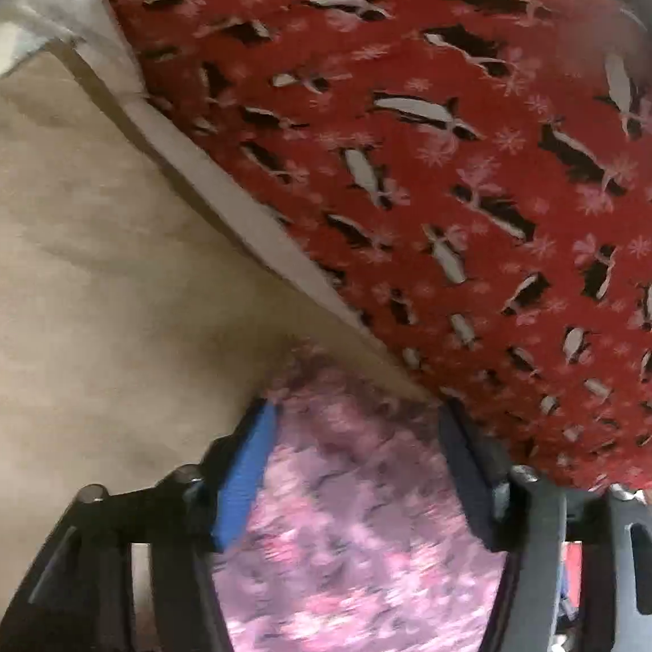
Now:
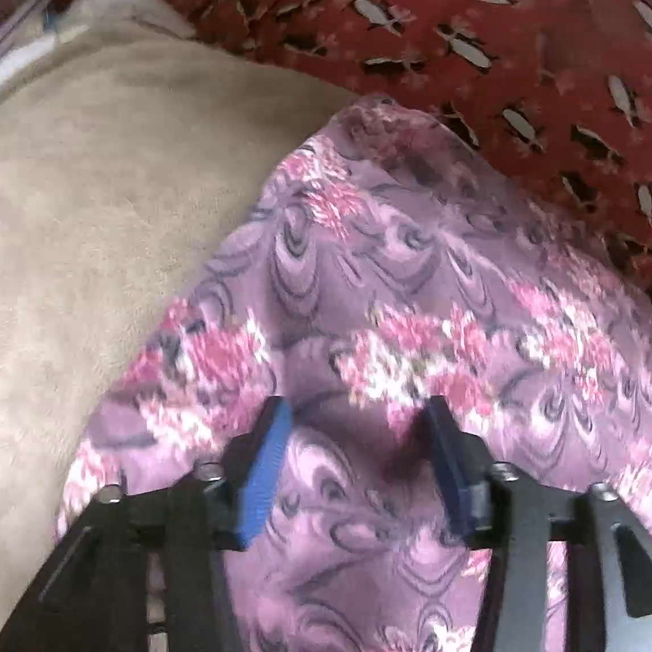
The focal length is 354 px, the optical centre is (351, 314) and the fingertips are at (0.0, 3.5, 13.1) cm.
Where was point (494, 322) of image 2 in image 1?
[375, 583]
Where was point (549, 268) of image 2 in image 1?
[422, 522]
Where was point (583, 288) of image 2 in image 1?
[442, 530]
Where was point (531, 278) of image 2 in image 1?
[402, 541]
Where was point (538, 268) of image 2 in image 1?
[413, 525]
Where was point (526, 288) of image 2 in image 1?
[394, 555]
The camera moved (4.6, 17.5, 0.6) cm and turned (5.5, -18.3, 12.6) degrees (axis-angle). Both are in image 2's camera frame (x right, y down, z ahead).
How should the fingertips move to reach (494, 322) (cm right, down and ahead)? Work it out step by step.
Match in image 1: (375, 583)
Lens distortion: too large to triangulate
Depth by eye ≈ 13.8 cm
Right of the camera ≈ 5.9 cm
Down from the camera ≈ 0.3 cm
Offset = (right, down, depth) − fingertips = (5.9, 0.3, 13.8) − (0.0, 3.5, 13.1) = (5.9, -3.2, 0.7) cm
Between the fingers? no
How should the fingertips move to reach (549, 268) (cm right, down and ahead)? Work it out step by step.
Match in image 1: (422, 522)
Lens distortion: too large to triangulate
Depth by eye ≈ 17.8 cm
Right of the camera ≈ 11.3 cm
Down from the camera ≈ -2.6 cm
Offset = (right, down, depth) − fingertips = (11.3, -2.6, 17.8) − (0.0, 3.5, 13.1) = (11.3, -6.1, 4.7) cm
Between the fingers? no
